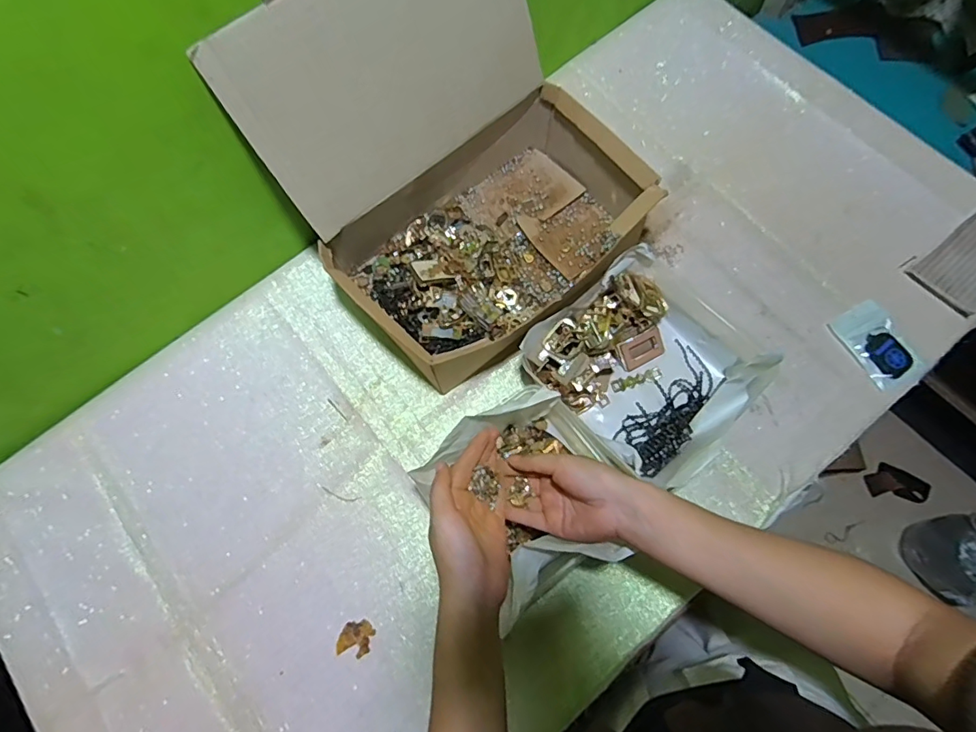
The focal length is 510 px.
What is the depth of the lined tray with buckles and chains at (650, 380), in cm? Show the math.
Endpoints: (579, 298), (724, 432)
True size ~ 21.5 cm
Apparent size = sqrt((724 - 579)**2 + (432 - 298)**2) = 197 px
Depth = focal length * true size / apparent size = 510 * 21.5 / 197 = 55.7 cm
